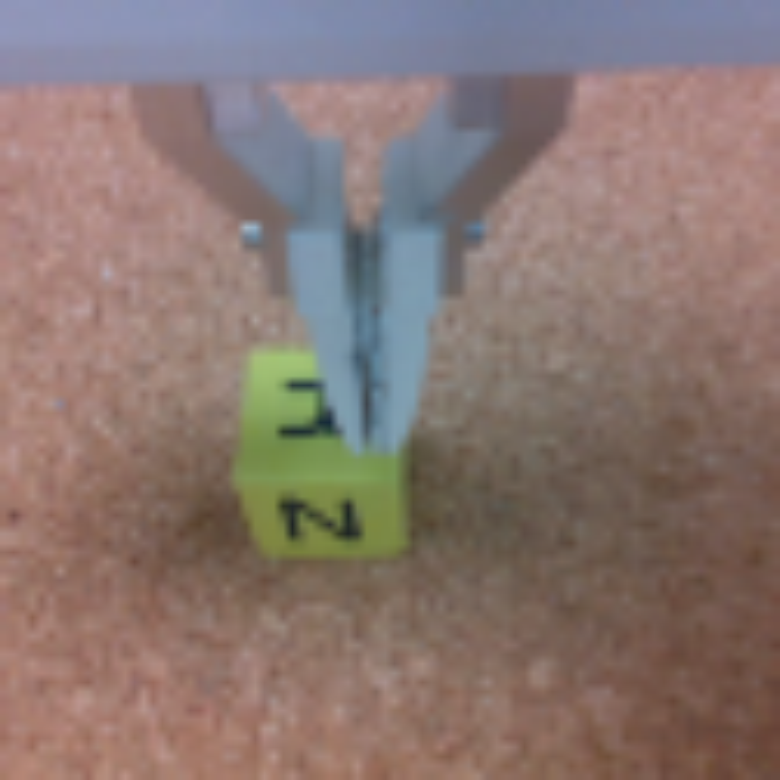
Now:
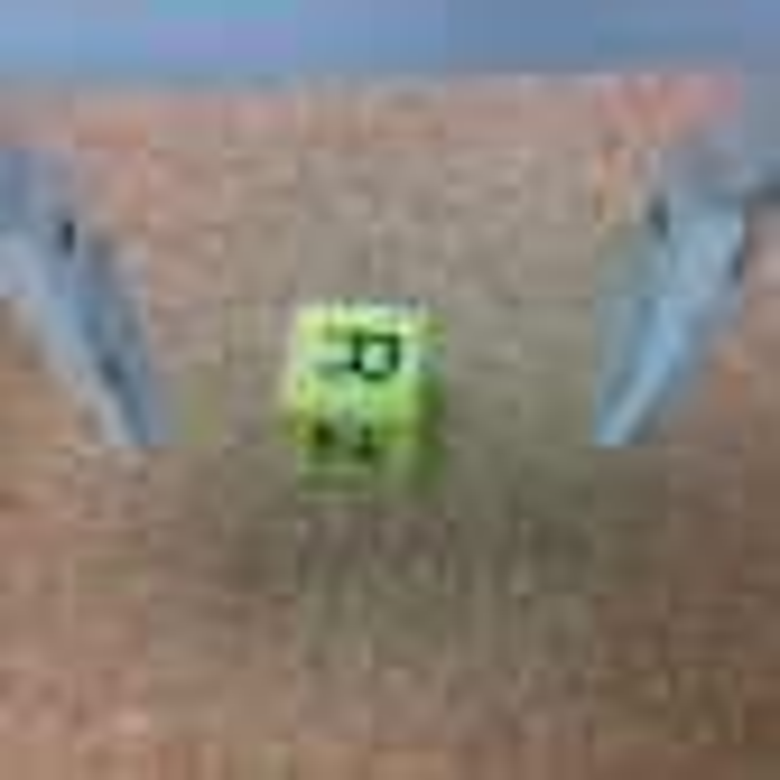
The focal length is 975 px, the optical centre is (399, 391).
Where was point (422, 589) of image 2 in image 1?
[420, 691]
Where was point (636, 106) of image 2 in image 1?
[630, 112]
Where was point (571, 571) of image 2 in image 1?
[599, 657]
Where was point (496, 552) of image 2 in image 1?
[508, 639]
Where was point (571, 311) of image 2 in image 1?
[575, 344]
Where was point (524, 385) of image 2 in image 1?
[527, 433]
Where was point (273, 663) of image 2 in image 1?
out of view
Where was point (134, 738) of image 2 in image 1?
out of view
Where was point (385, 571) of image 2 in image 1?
[374, 670]
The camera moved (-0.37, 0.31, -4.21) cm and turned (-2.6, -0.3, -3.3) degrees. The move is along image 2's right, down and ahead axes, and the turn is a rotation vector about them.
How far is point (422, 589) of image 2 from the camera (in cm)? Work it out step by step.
In image 1: (420, 691)
Lens distortion: small
Corrected for the turn = (420, 691) rotated by (2.6, 0.3, 3.3) degrees = (409, 644)
Parallax in y = 644 - 589 = 55 px
Pixels from centre = 644 - 391 = 253 px
Depth = (focal length * move down - pixels from centre * move ahead) / parallax = (975 * 0.31 - 253 * (-4.21)) / 55 = (302.25 - (-1065.13)) / 55 = 1367.38 / 55 = 24.9 cm
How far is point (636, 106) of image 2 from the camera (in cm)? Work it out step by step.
In image 1: (630, 112)
Lens distortion: small
Corrected for the turn = (630, 112) rotated by (2.6, 0.3, 3.3) degrees = (656, 77)
Parallax in y = 77 - 106 = -29 px
Pixels from centre = 77 - 391 = -314 px
Depth = (focal length * move down - pixels from centre * move ahead) / parallax = (975 * 0.31 - (-314) * (-4.21)) / (-29) = (302.25 - 1321.94) / (-29) = -1019.69 / (-29) = 35.2 cm
